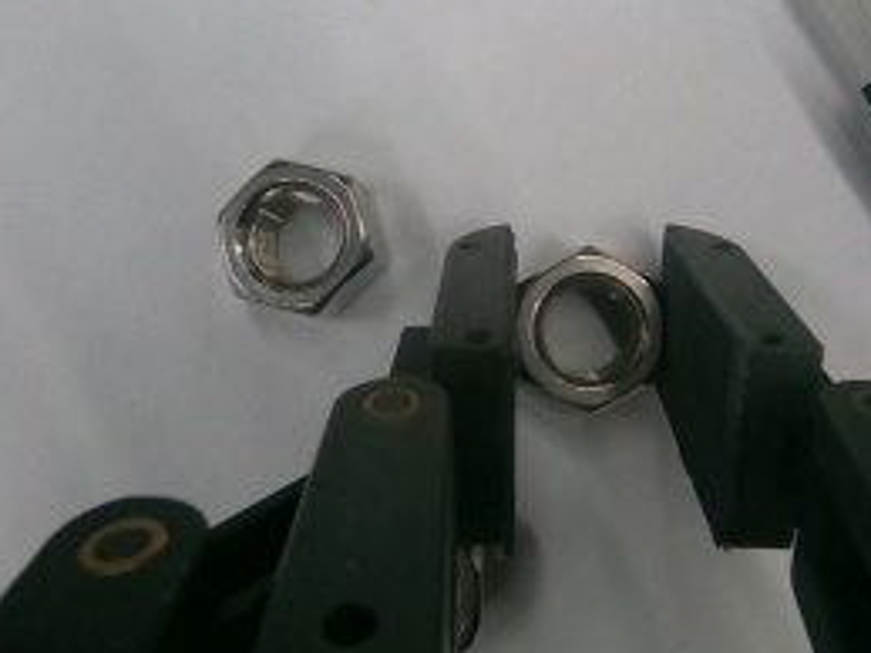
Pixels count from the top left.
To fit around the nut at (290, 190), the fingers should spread 0.9 in.
